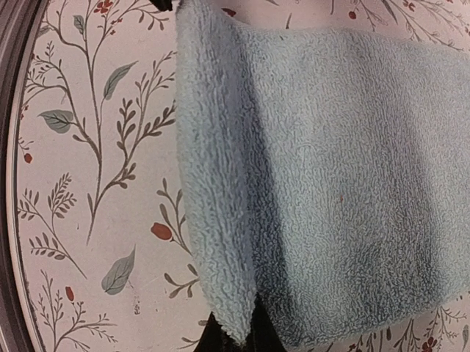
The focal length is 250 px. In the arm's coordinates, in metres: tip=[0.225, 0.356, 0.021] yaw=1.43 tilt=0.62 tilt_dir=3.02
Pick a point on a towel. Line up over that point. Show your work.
Towel: pixel (324, 137)
Going straight down, the gripper lands at: (239, 301)
Offset right in the picture ≈ 0.041 m
Offset up in the picture ≈ 0.070 m
Picture right, in the arm's axes = (cos(yaw), sin(yaw)) = (cos(1.43), sin(1.43)) = (0.140, 0.990)
Picture up, in the arm's axes = (-sin(yaw), cos(yaw)) = (-0.990, 0.140)
Move = offset right × picture right + offset up × picture up = 0.041 × (0.140, 0.990) + 0.070 × (-0.990, 0.140) = (-0.064, 0.050) m
Goal = tip + move = (0.225, 0.356) + (-0.064, 0.050) = (0.161, 0.406) m
Distance to move = √((-0.064)² + 0.050²) = 0.081 m
Lined up before moving (within 0.02 m)? 0.081 ≥ 0.02, so no
